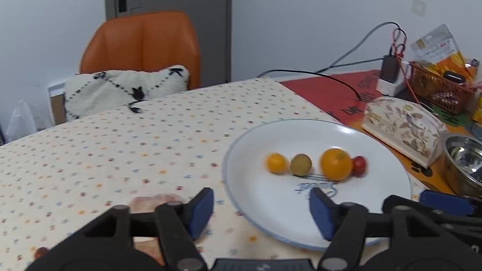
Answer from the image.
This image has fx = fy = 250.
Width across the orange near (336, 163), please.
Roughly 3.7 cm.
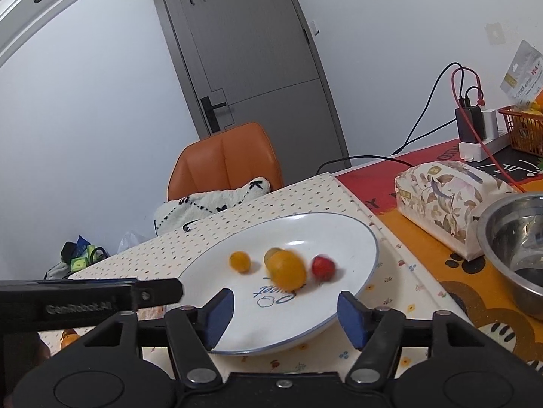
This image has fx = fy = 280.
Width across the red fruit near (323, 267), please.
Roughly 2.3 cm.
